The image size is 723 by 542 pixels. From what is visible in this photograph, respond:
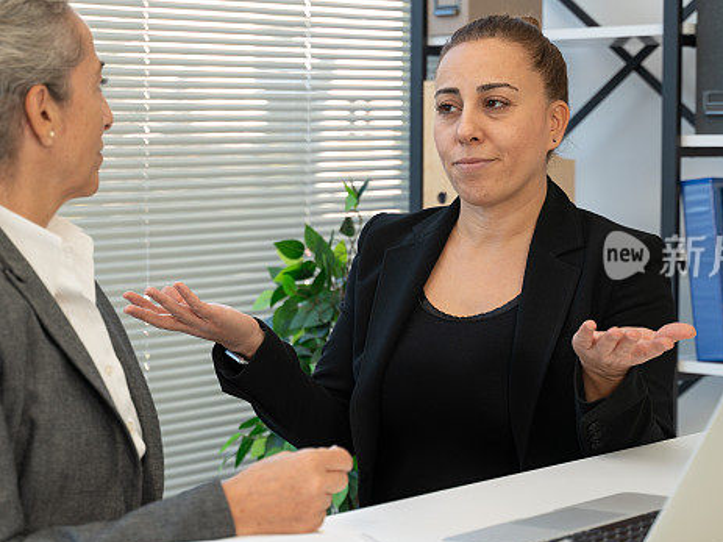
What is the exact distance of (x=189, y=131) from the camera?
3.28 metres

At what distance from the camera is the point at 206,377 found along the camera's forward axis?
339 cm

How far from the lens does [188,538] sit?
1.26 metres

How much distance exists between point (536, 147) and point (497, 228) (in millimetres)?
141

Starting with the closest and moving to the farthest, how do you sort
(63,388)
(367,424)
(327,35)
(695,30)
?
1. (63,388)
2. (367,424)
3. (695,30)
4. (327,35)

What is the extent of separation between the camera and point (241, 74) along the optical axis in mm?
3432

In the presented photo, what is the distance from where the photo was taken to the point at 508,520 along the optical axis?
4.69 ft

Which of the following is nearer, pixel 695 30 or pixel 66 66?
pixel 66 66

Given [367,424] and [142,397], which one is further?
[367,424]

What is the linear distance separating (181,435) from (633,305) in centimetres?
161

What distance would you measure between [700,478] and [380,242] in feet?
3.57

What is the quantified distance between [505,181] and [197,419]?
5.04 feet

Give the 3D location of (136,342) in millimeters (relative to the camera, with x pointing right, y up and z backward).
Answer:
(-538, -172, -3208)

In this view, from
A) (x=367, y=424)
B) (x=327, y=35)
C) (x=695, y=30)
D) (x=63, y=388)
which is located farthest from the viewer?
(x=327, y=35)

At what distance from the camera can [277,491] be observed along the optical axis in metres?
1.30

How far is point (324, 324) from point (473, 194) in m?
1.17

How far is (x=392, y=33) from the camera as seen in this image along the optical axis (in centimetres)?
388

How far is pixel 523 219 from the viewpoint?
212 centimetres

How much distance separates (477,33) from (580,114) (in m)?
1.48

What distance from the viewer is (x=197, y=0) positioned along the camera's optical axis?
331cm

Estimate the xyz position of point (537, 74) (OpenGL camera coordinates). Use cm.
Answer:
(28, 31, -213)

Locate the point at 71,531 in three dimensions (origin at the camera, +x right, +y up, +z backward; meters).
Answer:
(-0.27, -0.24, -1.25)
